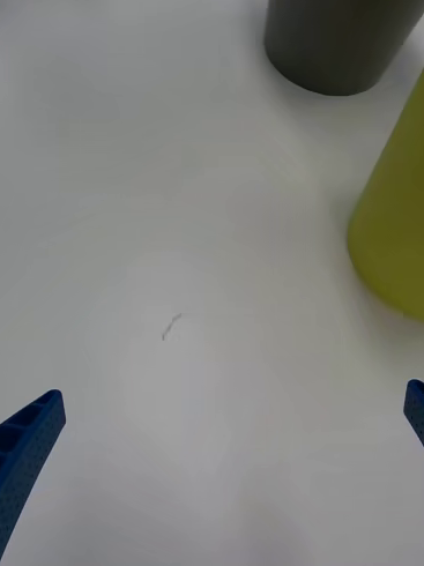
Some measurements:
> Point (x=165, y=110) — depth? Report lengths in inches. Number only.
18.8
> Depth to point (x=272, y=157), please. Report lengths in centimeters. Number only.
47.1
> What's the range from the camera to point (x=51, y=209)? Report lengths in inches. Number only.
15.9
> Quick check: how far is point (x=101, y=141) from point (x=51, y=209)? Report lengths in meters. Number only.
0.090
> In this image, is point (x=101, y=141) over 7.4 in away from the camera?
yes
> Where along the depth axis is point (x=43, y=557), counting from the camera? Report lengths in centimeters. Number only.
30.1
